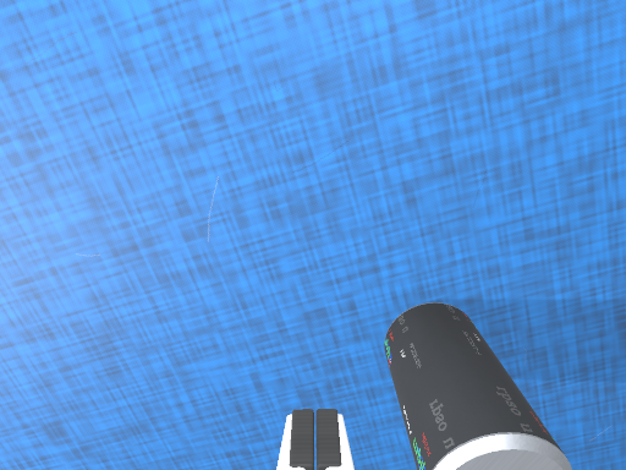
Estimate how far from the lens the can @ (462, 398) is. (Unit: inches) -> The depth is 7.5 in.
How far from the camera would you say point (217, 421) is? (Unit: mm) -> 317 mm.
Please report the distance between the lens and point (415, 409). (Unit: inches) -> I'd say 8.2 in.
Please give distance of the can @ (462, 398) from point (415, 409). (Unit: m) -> That's roughly 0.029 m.
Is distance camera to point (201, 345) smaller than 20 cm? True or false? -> false
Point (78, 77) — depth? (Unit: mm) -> I'd estimate 233 mm.
